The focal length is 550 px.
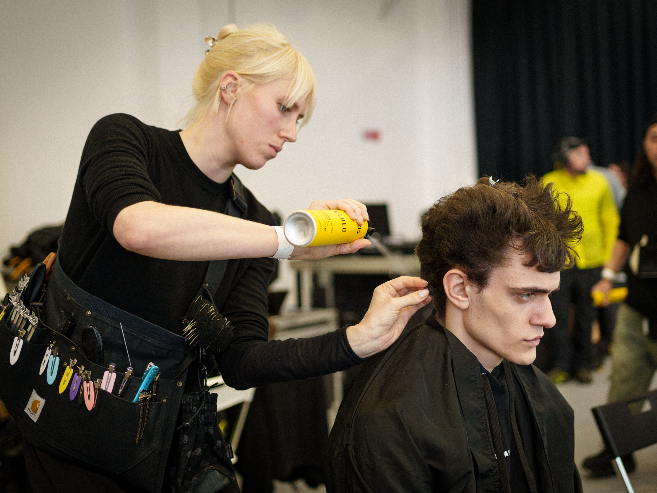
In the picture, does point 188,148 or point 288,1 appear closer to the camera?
point 188,148

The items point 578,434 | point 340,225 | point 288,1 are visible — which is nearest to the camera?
point 340,225

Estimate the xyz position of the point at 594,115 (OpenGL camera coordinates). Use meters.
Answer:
(2.82, 1.38, -5.82)

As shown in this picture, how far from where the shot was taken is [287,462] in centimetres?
220

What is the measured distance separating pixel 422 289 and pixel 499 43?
629cm

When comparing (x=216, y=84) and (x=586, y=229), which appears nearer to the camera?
(x=216, y=84)

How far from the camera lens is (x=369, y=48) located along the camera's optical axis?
578 cm

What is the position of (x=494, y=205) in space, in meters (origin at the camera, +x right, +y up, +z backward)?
(0.36, 0.09, -1.20)

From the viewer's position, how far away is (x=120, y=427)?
3.36 ft

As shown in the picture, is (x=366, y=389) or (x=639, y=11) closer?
(x=366, y=389)

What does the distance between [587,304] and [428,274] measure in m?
3.24

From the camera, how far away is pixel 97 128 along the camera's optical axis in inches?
39.8

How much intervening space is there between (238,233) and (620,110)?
5.91 meters

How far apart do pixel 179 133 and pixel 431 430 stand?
0.80 metres

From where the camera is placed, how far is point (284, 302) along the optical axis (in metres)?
4.13

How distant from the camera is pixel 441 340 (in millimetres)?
1232

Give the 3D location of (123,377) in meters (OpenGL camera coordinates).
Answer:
(-0.38, -0.24, -1.04)

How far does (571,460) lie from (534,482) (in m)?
0.17

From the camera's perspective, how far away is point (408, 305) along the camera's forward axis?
3.46ft

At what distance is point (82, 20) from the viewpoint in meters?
3.45

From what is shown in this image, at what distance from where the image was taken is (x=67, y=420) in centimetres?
103

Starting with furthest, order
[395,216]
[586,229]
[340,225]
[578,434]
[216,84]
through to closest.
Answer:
[395,216]
[586,229]
[578,434]
[216,84]
[340,225]

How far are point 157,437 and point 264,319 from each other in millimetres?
343
